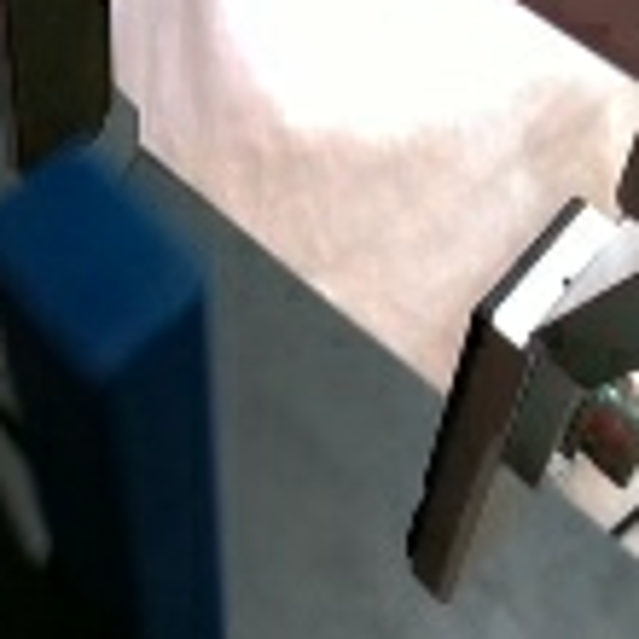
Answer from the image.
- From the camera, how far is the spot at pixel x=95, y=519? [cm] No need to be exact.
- 14 centimeters
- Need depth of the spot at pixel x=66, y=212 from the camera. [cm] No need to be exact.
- 13 centimeters
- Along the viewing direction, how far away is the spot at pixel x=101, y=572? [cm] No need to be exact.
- 15 centimeters
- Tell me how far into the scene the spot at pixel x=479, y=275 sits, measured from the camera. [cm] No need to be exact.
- 63 centimeters
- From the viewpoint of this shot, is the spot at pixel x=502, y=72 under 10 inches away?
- No
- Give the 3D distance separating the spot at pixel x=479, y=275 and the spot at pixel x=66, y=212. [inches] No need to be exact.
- 20 inches
